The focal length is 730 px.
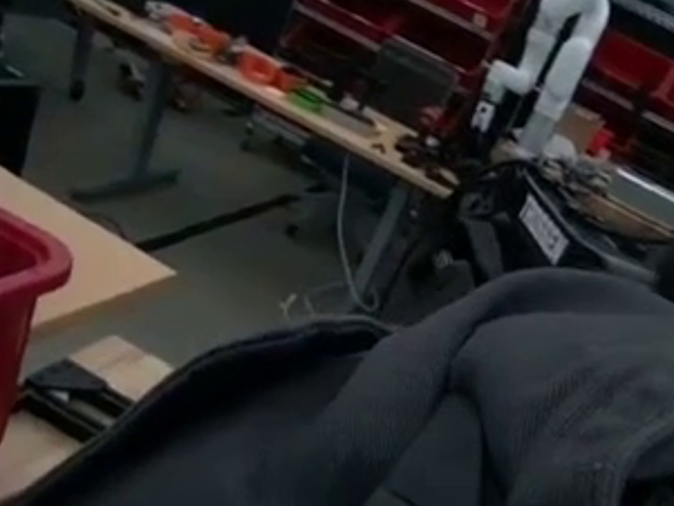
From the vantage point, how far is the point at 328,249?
3.69 metres

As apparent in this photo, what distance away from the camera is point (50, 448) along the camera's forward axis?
761 mm

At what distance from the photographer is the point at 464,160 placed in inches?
103.62

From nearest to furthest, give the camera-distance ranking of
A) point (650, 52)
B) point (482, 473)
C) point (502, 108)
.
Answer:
point (482, 473)
point (502, 108)
point (650, 52)

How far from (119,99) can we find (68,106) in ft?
1.60

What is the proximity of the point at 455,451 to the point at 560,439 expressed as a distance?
0.01 m

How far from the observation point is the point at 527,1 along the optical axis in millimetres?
3864

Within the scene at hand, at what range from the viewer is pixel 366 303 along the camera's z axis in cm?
309.2

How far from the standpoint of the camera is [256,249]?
133.41 inches

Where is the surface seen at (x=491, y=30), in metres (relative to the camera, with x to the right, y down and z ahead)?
(0.826, -1.182, 3.865)

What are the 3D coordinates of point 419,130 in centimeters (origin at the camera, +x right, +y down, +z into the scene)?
(35.2, -50.6, 305.0)

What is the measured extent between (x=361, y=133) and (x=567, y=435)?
2726 millimetres

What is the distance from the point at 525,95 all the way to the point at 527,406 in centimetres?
248.4

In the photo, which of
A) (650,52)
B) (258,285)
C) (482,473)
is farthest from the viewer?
(650,52)

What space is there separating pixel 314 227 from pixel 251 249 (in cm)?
59.8

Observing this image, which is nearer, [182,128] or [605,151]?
[605,151]

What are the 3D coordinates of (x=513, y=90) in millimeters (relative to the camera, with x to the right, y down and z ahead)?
(601, -550, 2441)

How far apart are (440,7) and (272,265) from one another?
1725 mm

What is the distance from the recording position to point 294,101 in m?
2.82

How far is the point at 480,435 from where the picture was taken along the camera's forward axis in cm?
8.8

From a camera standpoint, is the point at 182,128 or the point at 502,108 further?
the point at 182,128

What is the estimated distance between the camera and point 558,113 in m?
2.41

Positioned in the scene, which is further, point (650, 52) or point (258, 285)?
point (650, 52)
